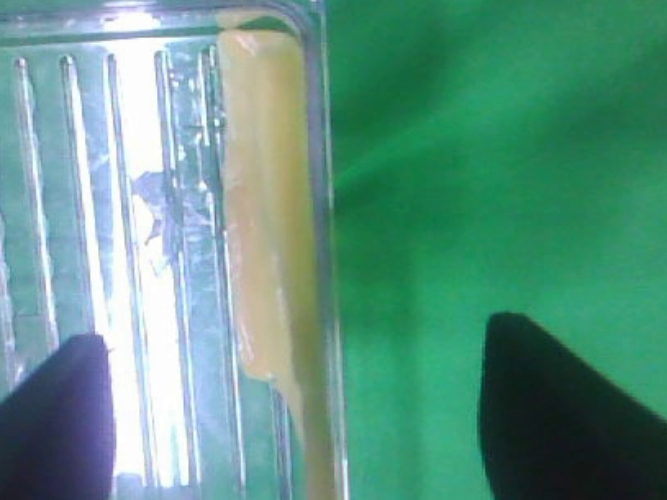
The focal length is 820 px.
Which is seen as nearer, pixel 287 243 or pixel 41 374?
pixel 41 374

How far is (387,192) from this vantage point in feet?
0.629

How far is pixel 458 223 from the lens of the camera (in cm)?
19.3

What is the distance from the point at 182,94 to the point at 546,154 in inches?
3.32

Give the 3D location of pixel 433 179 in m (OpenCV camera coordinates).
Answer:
(0.023, -0.016, 0.190)

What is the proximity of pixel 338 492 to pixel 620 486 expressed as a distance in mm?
135

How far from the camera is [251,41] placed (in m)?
0.181

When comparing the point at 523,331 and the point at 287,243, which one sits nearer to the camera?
the point at 523,331

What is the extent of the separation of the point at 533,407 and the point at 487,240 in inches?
3.71

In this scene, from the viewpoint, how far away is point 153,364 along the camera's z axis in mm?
204

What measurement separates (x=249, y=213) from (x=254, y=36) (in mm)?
41

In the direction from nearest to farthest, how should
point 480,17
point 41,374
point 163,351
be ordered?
point 41,374 → point 480,17 → point 163,351

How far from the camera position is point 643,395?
20.2 cm

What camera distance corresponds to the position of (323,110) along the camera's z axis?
0.609 ft

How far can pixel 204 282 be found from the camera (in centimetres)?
19.8

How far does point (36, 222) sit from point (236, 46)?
0.216 ft

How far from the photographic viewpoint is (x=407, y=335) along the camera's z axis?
0.201 metres

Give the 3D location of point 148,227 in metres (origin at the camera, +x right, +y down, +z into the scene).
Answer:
(-0.045, -0.005, 0.195)

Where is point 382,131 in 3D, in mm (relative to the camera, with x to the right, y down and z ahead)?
(11, -27, 188)

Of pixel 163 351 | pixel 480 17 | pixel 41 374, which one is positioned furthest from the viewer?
pixel 163 351

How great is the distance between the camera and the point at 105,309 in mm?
201

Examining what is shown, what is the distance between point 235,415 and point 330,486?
0.029 metres
